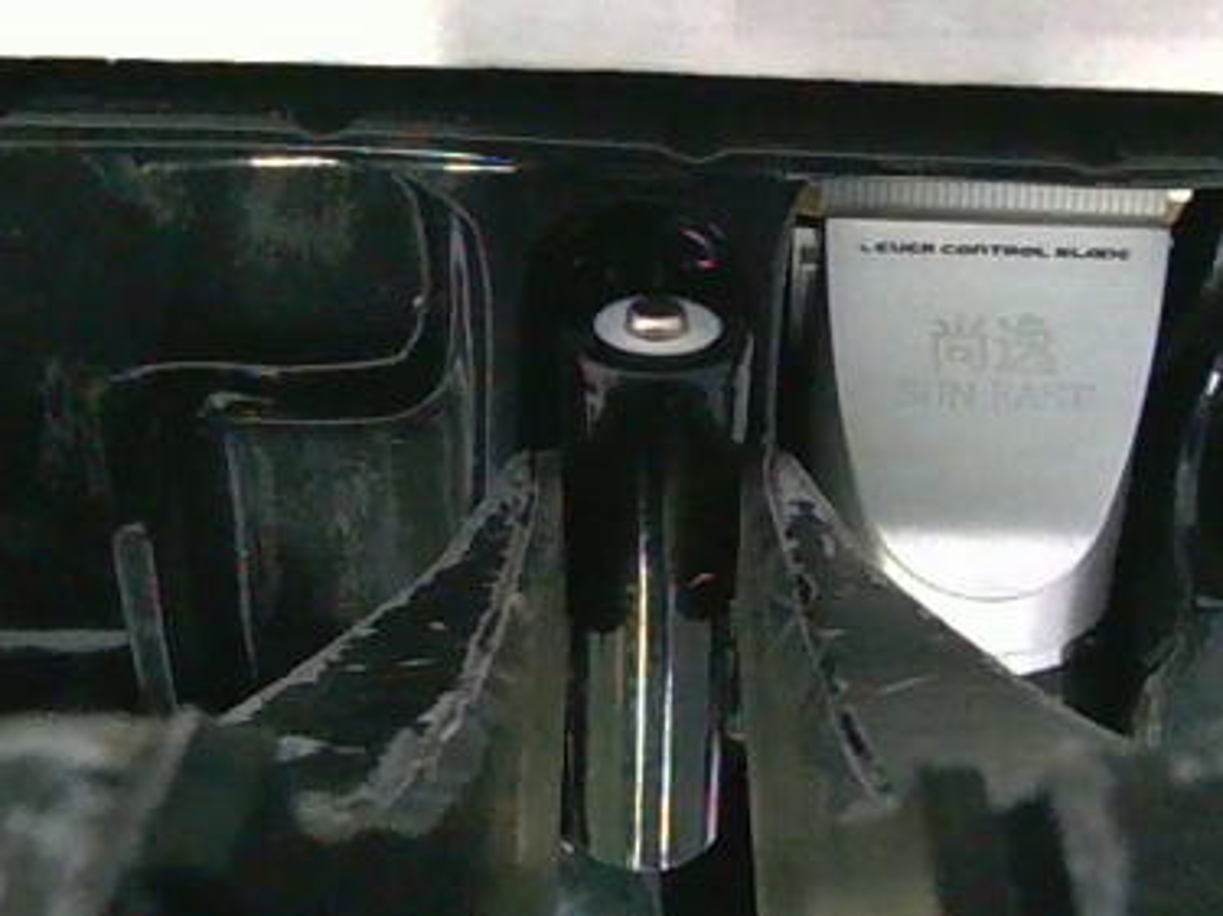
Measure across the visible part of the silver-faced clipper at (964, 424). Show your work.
True size ≈ 3.6 cm
Opposite edges: (818, 416), (1137, 434)
Apparent size = √((1137 − 818)² + (434 − 416)²) = 320 px
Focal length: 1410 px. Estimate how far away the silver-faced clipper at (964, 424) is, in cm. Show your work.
Depth = focal length × true size / apparent size = 1410 × 3.6 / 320 = 15.9 cm
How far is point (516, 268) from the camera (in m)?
0.14
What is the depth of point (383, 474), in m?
0.19
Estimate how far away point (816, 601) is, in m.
0.10
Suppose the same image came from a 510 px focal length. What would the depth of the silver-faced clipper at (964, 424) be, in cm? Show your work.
Depth = focal length × true size / apparent size = 510 × 3.6 / 320 = 5.7 cm
